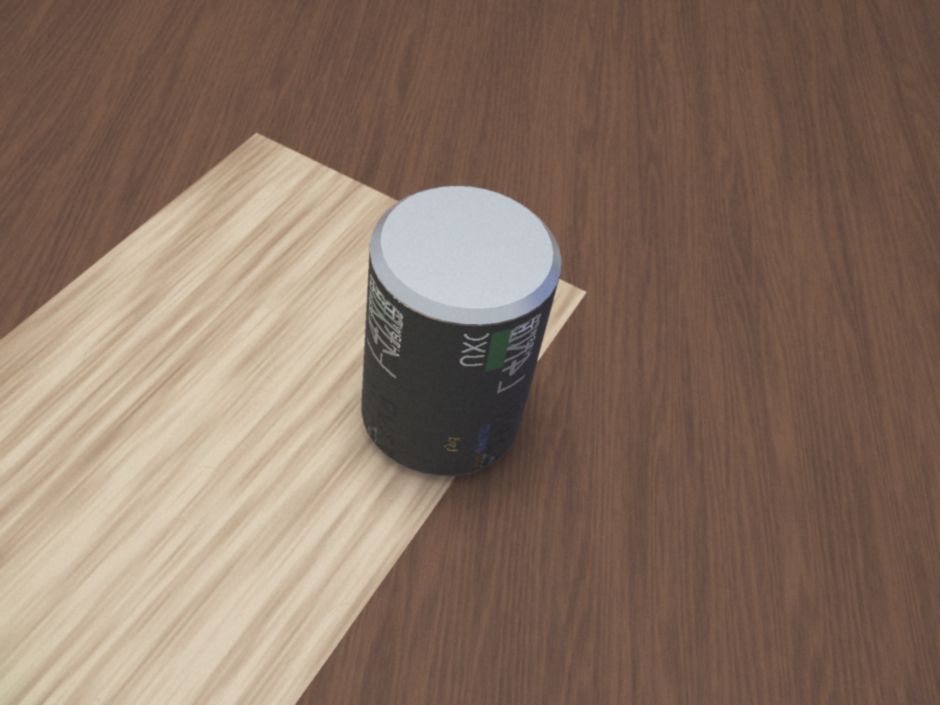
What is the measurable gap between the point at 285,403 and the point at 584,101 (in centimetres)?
29.8

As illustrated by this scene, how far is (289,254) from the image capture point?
0.52 metres

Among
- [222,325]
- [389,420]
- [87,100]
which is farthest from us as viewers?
[87,100]

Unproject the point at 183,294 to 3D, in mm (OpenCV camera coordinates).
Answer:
(-142, -29, 493)

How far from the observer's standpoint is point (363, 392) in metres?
0.44

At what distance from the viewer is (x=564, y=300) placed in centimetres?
52.0

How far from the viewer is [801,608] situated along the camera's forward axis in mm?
422

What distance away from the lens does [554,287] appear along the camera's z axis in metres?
0.38

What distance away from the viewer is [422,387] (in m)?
0.39

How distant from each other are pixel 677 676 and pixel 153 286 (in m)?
0.30

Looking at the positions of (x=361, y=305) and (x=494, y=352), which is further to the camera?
(x=361, y=305)

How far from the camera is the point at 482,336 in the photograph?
366 millimetres

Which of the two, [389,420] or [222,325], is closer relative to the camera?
[389,420]

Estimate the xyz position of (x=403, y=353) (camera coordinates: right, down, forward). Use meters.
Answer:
(-0.026, 0.001, 0.383)

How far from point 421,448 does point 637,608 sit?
11.1 centimetres

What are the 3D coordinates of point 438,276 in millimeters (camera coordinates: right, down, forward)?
(-12, -28, 368)

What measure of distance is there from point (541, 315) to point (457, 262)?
38 mm

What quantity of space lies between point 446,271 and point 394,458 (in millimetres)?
105

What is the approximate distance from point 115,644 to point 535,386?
0.22 metres

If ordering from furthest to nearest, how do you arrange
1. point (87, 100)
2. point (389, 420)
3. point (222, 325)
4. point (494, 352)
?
1. point (87, 100)
2. point (222, 325)
3. point (389, 420)
4. point (494, 352)

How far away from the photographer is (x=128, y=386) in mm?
454

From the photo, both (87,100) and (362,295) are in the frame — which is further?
(87,100)

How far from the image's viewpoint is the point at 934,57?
2.349 feet
